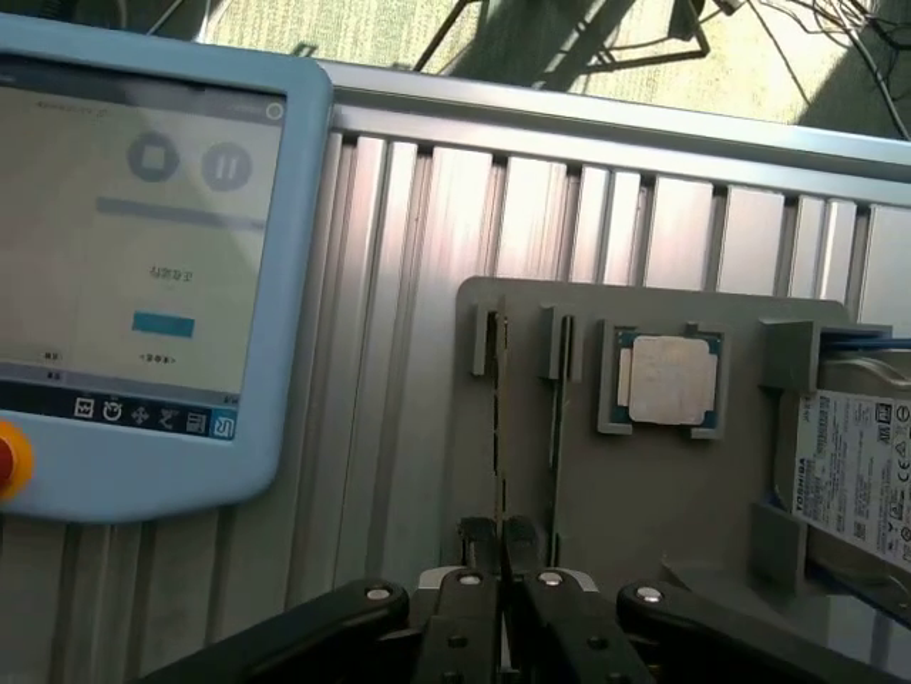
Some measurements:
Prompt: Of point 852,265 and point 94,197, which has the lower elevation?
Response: point 852,265

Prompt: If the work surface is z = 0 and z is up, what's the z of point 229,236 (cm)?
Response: 3.1 cm

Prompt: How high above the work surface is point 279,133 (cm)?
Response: 3.0 cm

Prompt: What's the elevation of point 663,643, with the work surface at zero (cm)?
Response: 20.2 cm

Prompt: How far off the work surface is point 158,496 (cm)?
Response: 4.1 cm

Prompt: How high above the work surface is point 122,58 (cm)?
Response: 3.4 cm

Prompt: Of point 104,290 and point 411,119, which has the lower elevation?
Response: point 411,119

